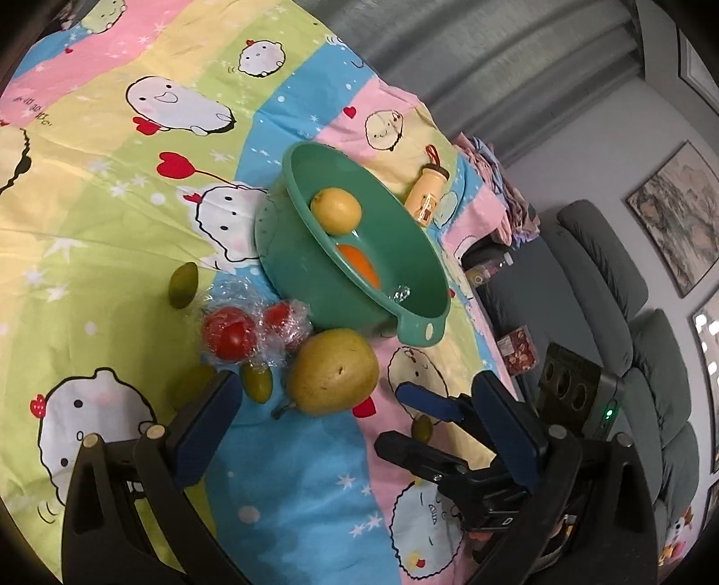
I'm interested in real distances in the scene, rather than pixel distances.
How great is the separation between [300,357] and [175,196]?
6.50 inches

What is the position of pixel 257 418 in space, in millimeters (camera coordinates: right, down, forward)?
(-62, 74, 145)

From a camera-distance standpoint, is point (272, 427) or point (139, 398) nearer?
point (139, 398)

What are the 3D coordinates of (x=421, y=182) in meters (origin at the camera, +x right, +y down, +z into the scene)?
(0.134, -0.246, 0.560)

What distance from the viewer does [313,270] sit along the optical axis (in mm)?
175

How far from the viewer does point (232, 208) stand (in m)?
0.220

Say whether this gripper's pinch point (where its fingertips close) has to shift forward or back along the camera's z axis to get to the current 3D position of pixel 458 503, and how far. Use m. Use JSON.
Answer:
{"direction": "back", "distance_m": 0.025}

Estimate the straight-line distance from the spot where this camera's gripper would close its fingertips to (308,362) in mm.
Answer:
42

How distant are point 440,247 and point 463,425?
0.590 m

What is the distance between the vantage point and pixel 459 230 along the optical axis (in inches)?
30.52

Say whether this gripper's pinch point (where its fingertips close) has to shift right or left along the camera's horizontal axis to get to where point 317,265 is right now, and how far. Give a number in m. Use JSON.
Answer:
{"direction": "left", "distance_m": 0.027}

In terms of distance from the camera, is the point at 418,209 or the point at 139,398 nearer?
the point at 139,398

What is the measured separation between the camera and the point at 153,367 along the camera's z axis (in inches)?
4.49

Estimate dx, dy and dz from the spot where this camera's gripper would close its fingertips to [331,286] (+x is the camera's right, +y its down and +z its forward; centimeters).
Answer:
(-1.9, -4.0, 4.5)

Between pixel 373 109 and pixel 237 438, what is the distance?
1.806 ft

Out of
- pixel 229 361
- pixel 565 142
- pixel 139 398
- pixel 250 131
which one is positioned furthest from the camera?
pixel 565 142

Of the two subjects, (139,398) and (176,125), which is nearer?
(139,398)

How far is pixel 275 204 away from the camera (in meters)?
0.186

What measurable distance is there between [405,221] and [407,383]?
203 millimetres

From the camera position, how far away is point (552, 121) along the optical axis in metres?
1.026

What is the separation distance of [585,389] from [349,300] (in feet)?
0.542

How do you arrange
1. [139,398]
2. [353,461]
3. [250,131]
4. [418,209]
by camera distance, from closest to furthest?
1. [139,398]
2. [353,461]
3. [250,131]
4. [418,209]

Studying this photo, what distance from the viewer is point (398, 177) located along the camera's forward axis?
56.9cm

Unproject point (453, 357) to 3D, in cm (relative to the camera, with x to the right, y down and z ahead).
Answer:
(13.4, 9.2, 37.7)

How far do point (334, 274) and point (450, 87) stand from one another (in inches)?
45.04

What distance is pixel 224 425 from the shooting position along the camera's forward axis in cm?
8.6

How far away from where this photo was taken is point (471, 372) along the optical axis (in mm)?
408
